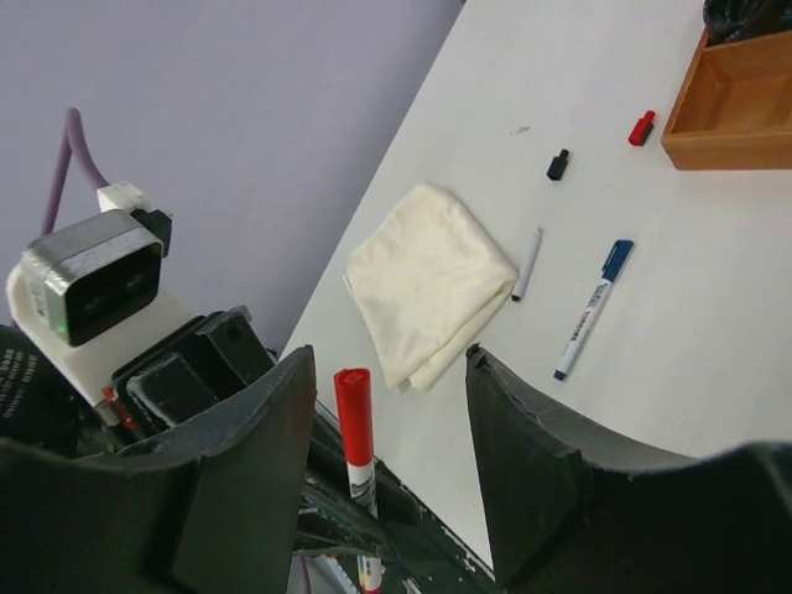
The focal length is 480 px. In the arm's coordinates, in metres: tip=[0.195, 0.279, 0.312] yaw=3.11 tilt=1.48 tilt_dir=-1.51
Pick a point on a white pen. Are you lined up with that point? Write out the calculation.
White pen: at (623, 246)
Going straight down, the gripper lands at: (691, 487)
Offset right in the picture: about 0.007 m (as if seen from straight overhead; perspective puts the point's pixel left of the landing spot)
Offset up in the picture: about 0.201 m
Picture right, in the arm's axes = (cos(yaw), sin(yaw)) = (cos(3.11), sin(3.11)) = (-1.000, 0.032)
Picture up, in the arm's axes = (-sin(yaw), cos(yaw)) = (-0.032, -1.000)
Move = offset right * picture right + offset up * picture up = 0.007 * (-1.000, 0.032) + 0.201 * (-0.032, -1.000) = (-0.013, -0.201) m
Goal = tip + move = (0.195, 0.279) + (-0.013, -0.201) = (0.182, 0.078) m
Distance to move = sqrt((-0.013)^2 + (-0.201)^2) = 0.201 m
Lined up (within 0.02 m)? 0.201 >= 0.02, so no
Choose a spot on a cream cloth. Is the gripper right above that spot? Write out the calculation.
Cream cloth: at (427, 279)
Going straight down, the gripper lands at: (691, 487)
Offset right in the picture: about -0.213 m
Offset up in the picture: about 0.266 m
Picture right, in the arm's axes = (cos(yaw), sin(yaw)) = (cos(3.11), sin(3.11)) = (-1.000, 0.032)
Picture up, in the arm's axes = (-sin(yaw), cos(yaw)) = (-0.032, -1.000)
Move = offset right * picture right + offset up * picture up = -0.213 * (-1.000, 0.032) + 0.266 * (-0.032, -1.000) = (0.204, -0.273) m
Goal = tip + move = (0.195, 0.279) + (0.204, -0.273) = (0.399, 0.006) m
Distance to move = sqrt(0.204^2 + (-0.273)^2) = 0.341 m
Lined up (within 0.02 m)? 0.341 >= 0.02, so no
